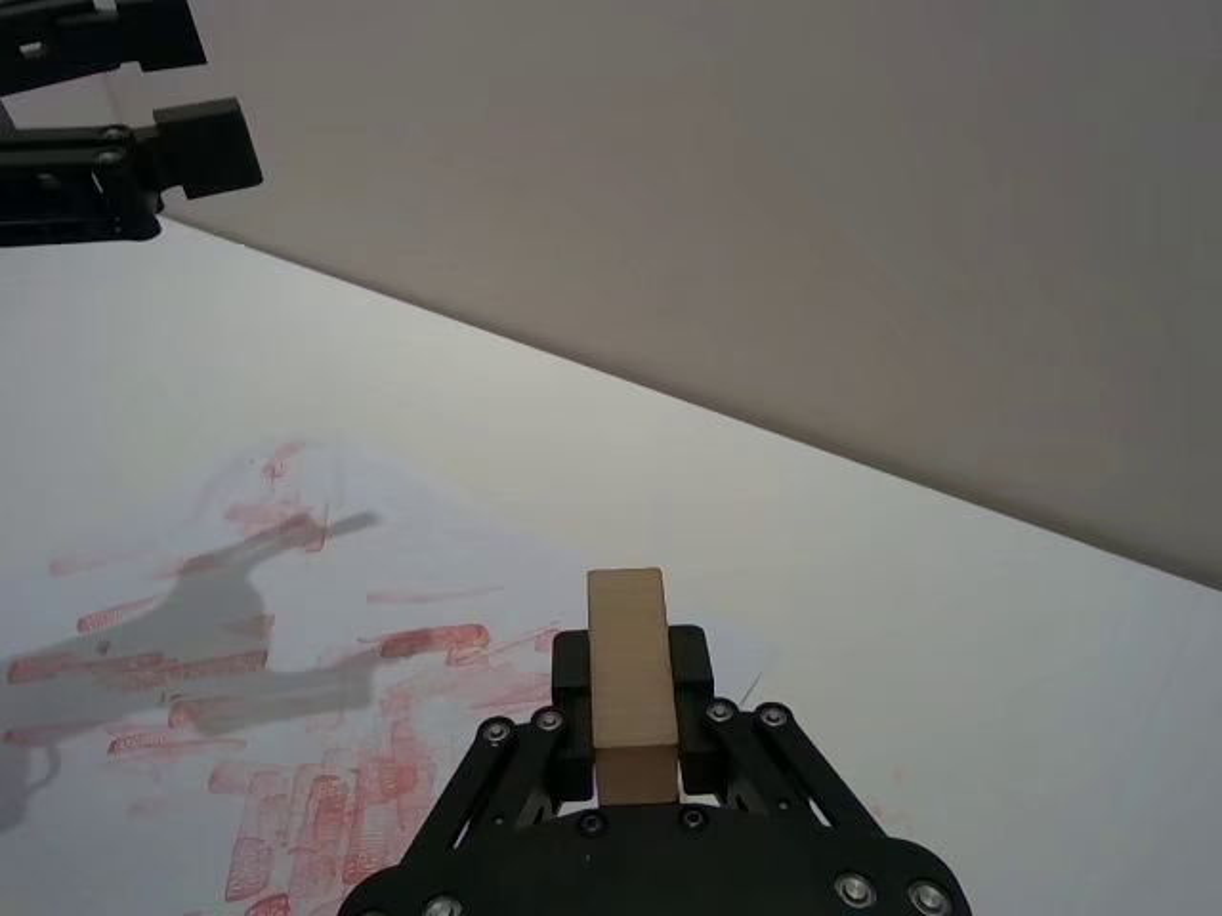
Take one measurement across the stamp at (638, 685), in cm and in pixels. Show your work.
True size ≈ 1.7 cm
Edge pixels: (591, 687), (675, 684)
Size in the image = √((675 - 591)² + (687 - 684)²) = 84 px
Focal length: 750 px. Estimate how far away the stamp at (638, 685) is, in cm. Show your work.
Distance = focal length · true size / size in the image = 750 · 1.7 / 84 = 15.2 cm
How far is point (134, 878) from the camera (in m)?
0.21
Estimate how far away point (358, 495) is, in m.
0.36
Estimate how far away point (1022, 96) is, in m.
0.31
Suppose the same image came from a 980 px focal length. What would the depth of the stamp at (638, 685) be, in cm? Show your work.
Distance = focal length · true size / size in the image = 980 · 1.7 / 84 = 19.8 cm
